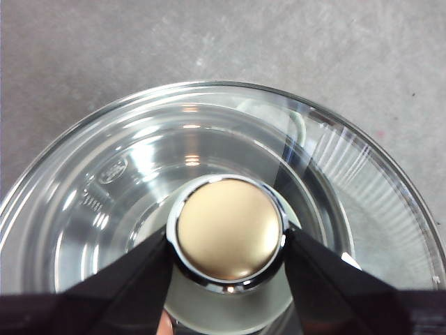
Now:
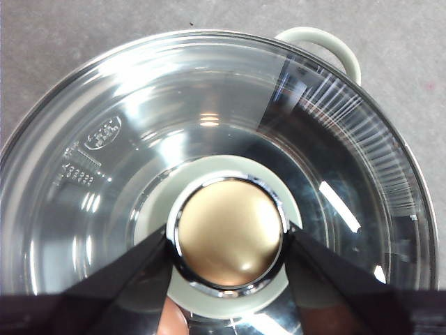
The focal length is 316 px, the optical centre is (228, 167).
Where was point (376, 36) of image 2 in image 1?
[335, 94]
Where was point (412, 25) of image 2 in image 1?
[365, 85]
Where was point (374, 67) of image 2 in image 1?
hidden
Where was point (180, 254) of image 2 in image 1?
moved
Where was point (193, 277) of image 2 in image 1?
moved
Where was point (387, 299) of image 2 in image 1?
on the gripper
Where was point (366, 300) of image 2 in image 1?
on the gripper
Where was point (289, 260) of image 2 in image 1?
on the gripper
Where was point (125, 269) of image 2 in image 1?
on the gripper
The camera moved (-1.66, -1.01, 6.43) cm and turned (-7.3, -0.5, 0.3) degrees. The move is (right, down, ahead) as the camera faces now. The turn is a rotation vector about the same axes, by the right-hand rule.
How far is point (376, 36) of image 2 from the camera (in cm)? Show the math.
Same point in image 1: (335, 94)
Lens distortion: small
Corrected for the turn = (335, 94) rotated by (7.3, 0.5, -0.3) degrees = (342, 49)
Shift in x = 342 - 376 = -34 px
Pixels from centre = 342 - 228 = 114 px
Depth = (focal length * move right - pixels from centre * move ahead) / shift = (316 * (-1.66) - 114 * 6.43) / (-34) = (-524.56 - 733.02) / (-34) = -1257.58 / (-34) = 37.0 cm
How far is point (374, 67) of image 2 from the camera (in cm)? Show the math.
Same point in image 1: hidden, so can't triangulate
Depth by eye ≈ 35.7 cm
